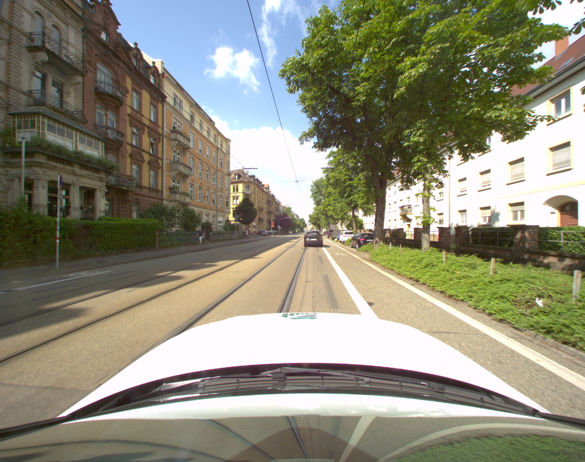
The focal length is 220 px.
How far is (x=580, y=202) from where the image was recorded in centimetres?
1174

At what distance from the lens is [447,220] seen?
23.3 m

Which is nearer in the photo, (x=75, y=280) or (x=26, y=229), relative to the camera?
(x=75, y=280)

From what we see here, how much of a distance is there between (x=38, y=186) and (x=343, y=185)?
22.8m

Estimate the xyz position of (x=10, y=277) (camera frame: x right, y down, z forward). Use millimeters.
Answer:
(-9315, 1523, 7123)

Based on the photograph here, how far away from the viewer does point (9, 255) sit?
836cm

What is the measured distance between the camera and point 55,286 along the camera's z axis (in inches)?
234

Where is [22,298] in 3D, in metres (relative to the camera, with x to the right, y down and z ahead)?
(-6.01, 1.48, 4.79)

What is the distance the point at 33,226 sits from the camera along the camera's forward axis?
912 cm

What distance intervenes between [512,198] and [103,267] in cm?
2493

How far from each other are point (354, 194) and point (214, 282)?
1787cm

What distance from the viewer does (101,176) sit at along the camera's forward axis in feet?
53.3

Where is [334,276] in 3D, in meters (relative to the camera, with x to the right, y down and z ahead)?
(1.25, 1.52, 7.17)

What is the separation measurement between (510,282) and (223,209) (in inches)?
1715

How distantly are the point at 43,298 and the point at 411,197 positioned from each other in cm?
3551

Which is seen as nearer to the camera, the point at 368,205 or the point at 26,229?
the point at 26,229

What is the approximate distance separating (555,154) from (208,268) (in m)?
20.4

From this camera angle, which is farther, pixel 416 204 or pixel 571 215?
pixel 416 204

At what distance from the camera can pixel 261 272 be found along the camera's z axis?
7829mm

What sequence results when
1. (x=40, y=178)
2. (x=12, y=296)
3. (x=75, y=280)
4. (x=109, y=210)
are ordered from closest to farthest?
(x=12, y=296), (x=75, y=280), (x=40, y=178), (x=109, y=210)

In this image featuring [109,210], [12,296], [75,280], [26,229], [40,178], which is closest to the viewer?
[12,296]

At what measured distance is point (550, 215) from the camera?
1356 centimetres

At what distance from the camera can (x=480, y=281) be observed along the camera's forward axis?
4793 millimetres
